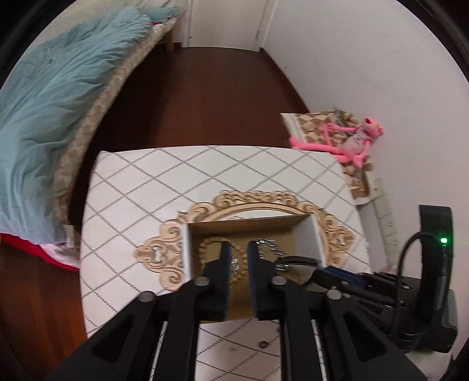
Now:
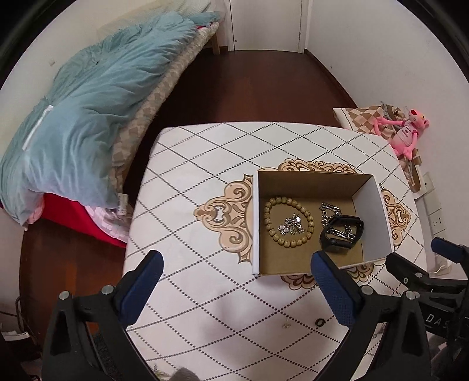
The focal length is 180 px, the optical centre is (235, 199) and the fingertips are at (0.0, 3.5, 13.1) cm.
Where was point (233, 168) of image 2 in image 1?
[167, 204]
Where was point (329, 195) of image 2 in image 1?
[265, 228]
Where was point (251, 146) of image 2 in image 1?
[186, 177]
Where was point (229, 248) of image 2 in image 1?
[170, 288]
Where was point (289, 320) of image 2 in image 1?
[234, 345]
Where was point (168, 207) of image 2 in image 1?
[110, 248]
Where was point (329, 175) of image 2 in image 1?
[261, 219]
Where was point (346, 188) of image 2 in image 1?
[282, 224]
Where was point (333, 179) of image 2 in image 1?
[266, 222]
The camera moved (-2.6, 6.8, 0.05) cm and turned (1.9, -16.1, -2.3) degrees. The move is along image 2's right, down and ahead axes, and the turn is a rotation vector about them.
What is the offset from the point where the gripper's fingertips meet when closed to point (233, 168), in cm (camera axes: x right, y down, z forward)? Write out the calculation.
Same point in image 1: (167, 204)
Lens distortion: small
With the camera's turn undone = (167, 204) rotated by (-1.9, 16.1, 2.3) degrees = (220, 208)
Shift in y = 208 - 168 = 40 px
Pixels from centre = 208 - 199 = 9 px
Depth = (focal length * move down - pixels from centre * move ahead) / shift = (180 * 6.8 - 9 * 0.05) / 40 = (1224 - 0.45) / 40 = 1223.55 / 40 = 30.6 cm
Right of the camera = (x - centre x) * depth / focal length = (233 - 235) * 30.6 / 180 = -0.3 cm
Down from the camera = (y - centre y) * depth / focal length = (168 - 199) * 30.6 / 180 = -5.3 cm
From the fingertips = (right, down, depth) - fingertips = (-0.3, -5.3, 30.6) - (0.0, 3.5, 13.1) = (-0.3, -8.8, 17.5) cm
If I closed now, would that point be between the fingertips? no
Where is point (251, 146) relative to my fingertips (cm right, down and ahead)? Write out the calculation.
Same point in image 1: (186, 177)
Lens distortion: small
With the camera's turn undone = (186, 177) rotated by (-1.9, 16.1, 2.3) degrees = (239, 183)
Shift in y = 183 - 146 = 37 px
Pixels from centre = 183 - 199 = -16 px
Depth = (focal length * move down - pixels from centre * move ahead) / shift = (180 * 6.8 - (-16) * 0.05) / 37 = (1224 - (-0.8)) / 37 = 1224.8 / 37 = 33.1 cm
Right of the camera: about 3.0 cm
Down from the camera: about -10.0 cm
From the fingertips = (right, down, depth) - fingertips = (3.0, -10.0, 33.1) - (0.0, 3.5, 13.1) = (3.0, -13.5, 20.0) cm
If I closed now, would that point be between the fingertips? no
